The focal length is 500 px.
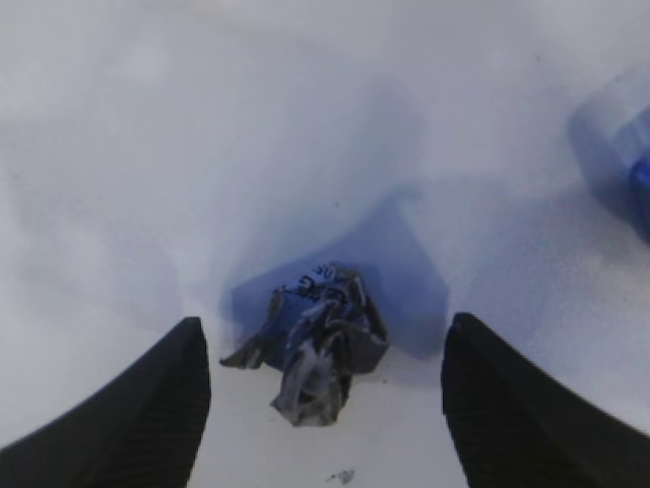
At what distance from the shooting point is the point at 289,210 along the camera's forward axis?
119 millimetres

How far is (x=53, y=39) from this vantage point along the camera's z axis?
110mm

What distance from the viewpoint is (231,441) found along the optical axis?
14.6cm

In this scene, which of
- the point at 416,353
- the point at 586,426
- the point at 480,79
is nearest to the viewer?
the point at 586,426

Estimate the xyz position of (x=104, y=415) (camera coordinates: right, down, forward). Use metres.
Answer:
(-0.034, 0.029, 0.077)

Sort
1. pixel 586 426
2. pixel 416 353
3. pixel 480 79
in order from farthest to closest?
pixel 416 353, pixel 480 79, pixel 586 426

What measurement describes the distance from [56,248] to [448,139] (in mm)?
101

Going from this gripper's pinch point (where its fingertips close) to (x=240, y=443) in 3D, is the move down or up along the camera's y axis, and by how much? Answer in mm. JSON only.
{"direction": "down", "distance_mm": 38}

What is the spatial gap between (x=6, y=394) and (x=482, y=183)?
0.147 m

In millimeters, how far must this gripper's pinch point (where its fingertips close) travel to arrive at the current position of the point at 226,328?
28

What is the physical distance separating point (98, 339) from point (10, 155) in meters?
0.053

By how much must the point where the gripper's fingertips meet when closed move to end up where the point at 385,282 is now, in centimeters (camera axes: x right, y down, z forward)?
(1.6, -1.1, 0.2)

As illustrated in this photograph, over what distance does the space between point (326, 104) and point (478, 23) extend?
1.36 inches

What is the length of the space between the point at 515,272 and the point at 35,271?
0.122 metres

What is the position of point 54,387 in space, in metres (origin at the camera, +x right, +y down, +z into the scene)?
(-0.079, 0.047, 0.145)

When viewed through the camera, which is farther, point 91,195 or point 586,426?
point 91,195

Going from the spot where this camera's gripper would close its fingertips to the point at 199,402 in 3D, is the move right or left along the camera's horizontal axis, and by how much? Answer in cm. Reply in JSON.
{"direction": "left", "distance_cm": 2.7}

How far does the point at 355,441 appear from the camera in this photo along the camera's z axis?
0.464 ft

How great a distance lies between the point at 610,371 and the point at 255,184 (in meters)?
0.099

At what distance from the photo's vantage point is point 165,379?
0.090 meters

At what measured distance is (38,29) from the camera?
4.31 inches

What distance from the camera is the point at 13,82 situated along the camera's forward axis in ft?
0.374

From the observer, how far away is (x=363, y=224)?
0.118 meters

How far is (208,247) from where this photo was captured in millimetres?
124

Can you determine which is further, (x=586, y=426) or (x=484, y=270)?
(x=484, y=270)

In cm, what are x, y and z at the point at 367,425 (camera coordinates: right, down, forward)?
(1.1, 5.6, 13.9)

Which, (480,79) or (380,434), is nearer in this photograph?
(480,79)
